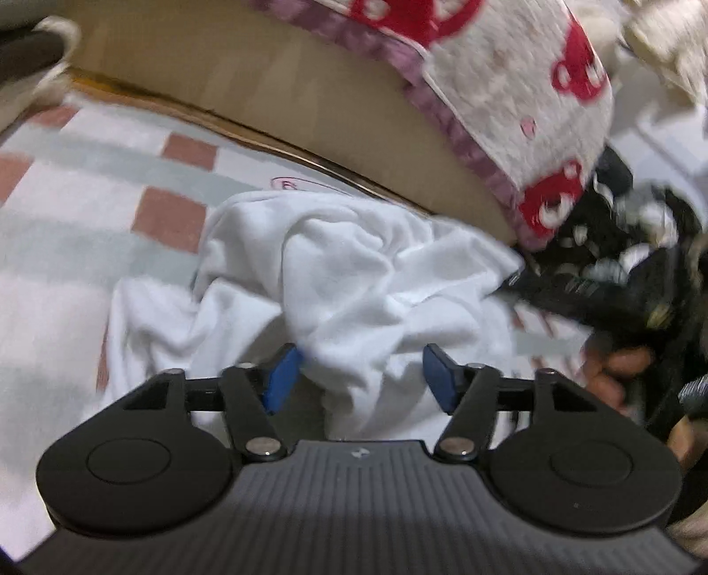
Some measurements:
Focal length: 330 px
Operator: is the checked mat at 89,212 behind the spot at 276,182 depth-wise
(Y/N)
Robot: N
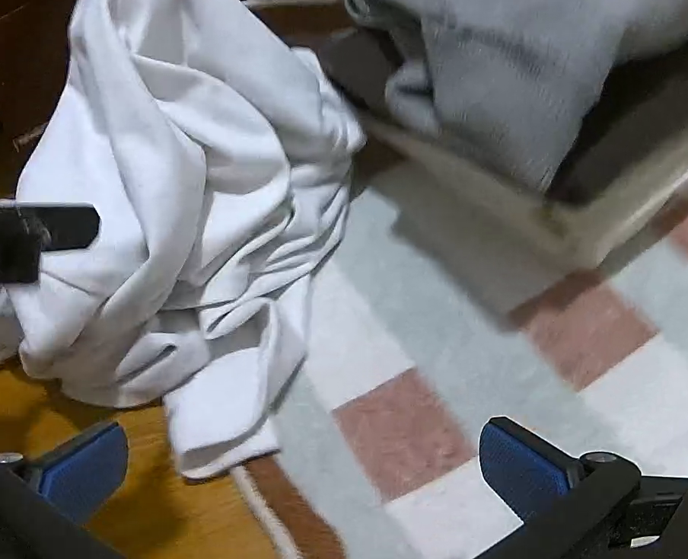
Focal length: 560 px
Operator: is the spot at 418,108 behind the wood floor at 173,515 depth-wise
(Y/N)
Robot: Y
